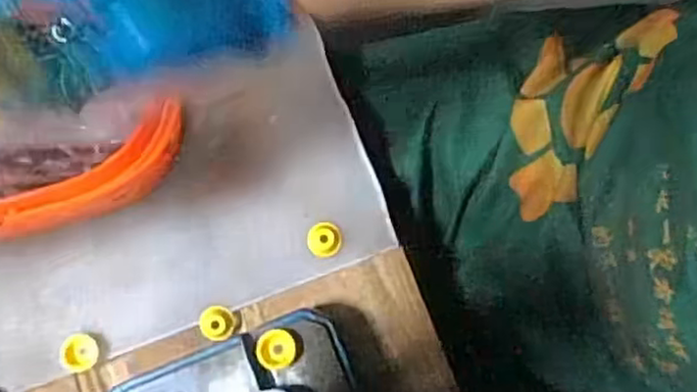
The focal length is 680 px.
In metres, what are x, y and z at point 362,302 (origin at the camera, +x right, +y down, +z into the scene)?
(0.010, 0.078, 0.504)

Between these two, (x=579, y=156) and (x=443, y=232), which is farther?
(x=443, y=232)

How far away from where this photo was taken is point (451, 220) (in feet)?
1.858

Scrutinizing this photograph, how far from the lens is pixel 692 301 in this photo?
368mm

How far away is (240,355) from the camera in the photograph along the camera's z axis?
0.456 metres

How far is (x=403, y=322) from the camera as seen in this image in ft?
1.629

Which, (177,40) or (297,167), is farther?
(297,167)

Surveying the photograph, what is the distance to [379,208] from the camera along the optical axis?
0.519m

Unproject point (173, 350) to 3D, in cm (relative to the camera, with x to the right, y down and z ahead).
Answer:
(-12.9, 11.3, 51.1)

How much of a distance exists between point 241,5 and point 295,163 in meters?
0.232

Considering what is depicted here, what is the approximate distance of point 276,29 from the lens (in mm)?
312

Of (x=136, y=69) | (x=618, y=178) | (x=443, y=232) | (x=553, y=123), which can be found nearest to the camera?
(x=136, y=69)

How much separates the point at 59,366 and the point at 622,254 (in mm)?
396

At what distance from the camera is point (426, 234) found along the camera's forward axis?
571 mm

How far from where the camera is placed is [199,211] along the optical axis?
521 mm

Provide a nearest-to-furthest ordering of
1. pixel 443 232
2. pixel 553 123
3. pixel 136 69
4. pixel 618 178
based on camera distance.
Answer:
pixel 136 69
pixel 618 178
pixel 553 123
pixel 443 232

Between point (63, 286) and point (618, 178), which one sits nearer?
point (618, 178)

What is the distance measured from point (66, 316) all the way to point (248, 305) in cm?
13.1

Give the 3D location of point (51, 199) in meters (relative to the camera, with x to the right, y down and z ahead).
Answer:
(-0.163, 0.002, 0.383)

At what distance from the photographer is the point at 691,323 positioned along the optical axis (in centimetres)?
37.3

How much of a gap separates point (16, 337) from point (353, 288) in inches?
9.55

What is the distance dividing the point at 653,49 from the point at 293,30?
0.299 m

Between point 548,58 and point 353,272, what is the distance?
0.223 metres
